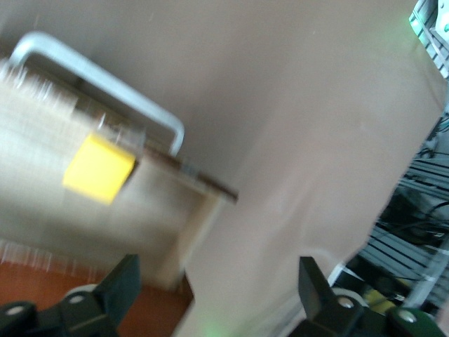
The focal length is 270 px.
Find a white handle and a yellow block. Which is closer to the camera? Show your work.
White handle: at (35, 42), depth ≈ 33.3 cm
Yellow block: at (100, 168), depth ≈ 29.2 cm
Depths: 29.2 < 33.3
Answer: yellow block
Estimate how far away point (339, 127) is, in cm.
57.0
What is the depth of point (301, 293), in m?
0.146
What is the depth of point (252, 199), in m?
0.536
